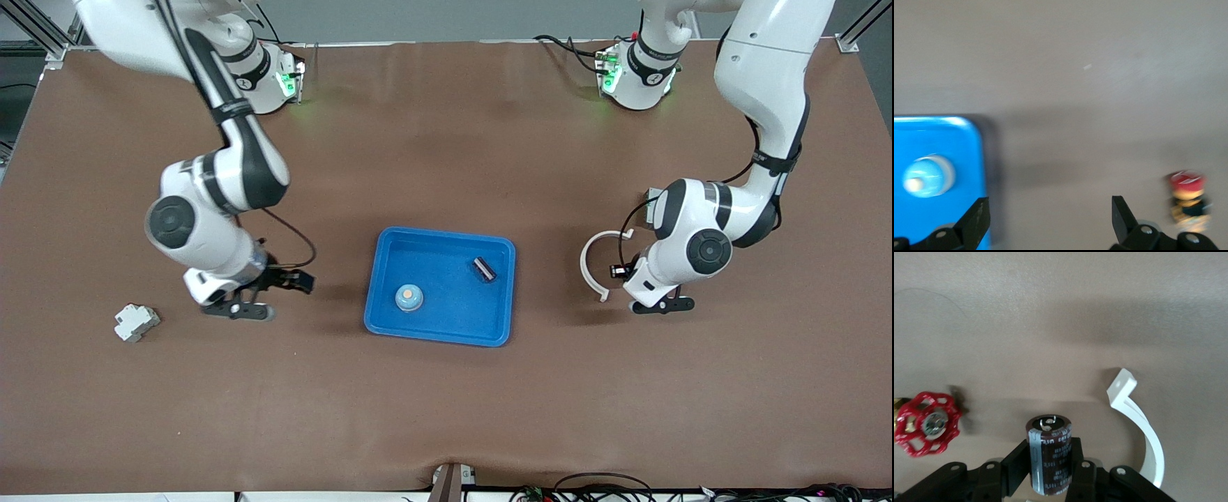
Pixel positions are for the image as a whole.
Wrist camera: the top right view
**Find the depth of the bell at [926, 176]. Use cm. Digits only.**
30.3

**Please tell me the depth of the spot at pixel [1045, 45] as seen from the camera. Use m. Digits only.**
0.290

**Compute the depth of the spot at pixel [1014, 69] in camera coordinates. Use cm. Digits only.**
30.0

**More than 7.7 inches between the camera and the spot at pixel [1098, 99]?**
Yes.

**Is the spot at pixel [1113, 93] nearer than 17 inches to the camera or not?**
Yes.

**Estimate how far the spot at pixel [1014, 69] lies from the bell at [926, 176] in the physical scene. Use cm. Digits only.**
20.1

